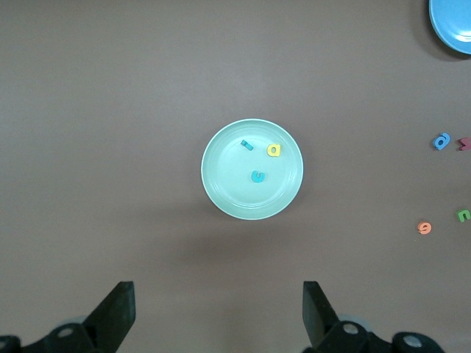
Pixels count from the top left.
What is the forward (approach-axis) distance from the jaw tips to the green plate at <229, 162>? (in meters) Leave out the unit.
0.407

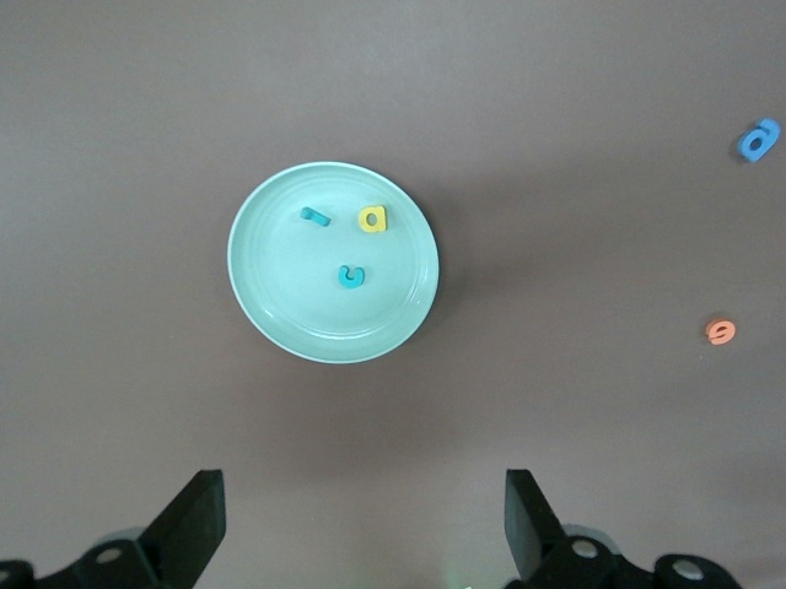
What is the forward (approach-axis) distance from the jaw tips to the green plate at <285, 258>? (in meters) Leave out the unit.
0.304

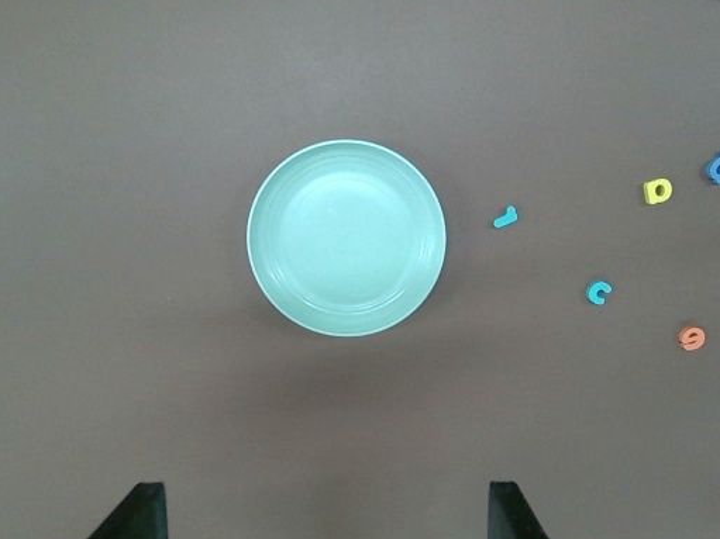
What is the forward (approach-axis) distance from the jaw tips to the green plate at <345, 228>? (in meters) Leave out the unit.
0.404

